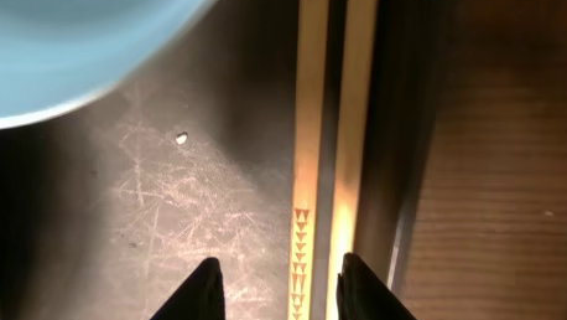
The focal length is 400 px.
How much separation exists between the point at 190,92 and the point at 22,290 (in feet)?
0.297

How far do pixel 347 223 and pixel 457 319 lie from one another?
58mm

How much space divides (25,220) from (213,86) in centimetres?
7.5

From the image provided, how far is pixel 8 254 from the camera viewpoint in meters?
0.129

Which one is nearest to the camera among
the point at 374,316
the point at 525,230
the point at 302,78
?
the point at 374,316

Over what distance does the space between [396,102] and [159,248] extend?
87 millimetres

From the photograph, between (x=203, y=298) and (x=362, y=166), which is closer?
(x=203, y=298)

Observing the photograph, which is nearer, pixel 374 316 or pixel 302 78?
pixel 374 316

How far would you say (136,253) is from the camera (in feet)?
0.428

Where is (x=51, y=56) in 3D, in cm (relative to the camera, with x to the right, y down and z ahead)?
(-5.2, -2.3, 8.7)

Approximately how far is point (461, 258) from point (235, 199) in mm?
78

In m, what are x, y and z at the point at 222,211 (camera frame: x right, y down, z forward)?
(-0.019, 0.016, 0.126)

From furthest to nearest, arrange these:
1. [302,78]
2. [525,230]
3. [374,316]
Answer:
[525,230] → [302,78] → [374,316]

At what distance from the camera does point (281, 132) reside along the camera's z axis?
0.118 m

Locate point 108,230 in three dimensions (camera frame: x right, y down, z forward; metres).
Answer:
(-0.056, 0.022, 0.127)

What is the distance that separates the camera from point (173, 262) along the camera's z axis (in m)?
0.132

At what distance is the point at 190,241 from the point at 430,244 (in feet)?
0.258

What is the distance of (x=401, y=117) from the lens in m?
0.119

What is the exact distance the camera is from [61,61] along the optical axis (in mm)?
85

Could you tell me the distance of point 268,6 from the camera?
0.349ft

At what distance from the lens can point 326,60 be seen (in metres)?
0.111

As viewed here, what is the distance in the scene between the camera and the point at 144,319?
0.140 m

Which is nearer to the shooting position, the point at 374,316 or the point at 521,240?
the point at 374,316
